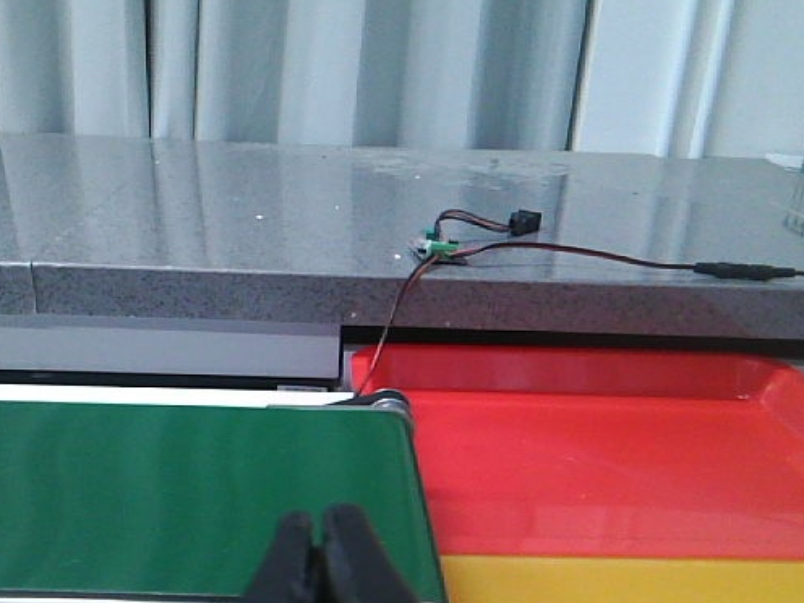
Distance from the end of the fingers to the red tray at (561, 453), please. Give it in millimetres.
437
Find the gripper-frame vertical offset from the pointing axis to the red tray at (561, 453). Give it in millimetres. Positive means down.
173
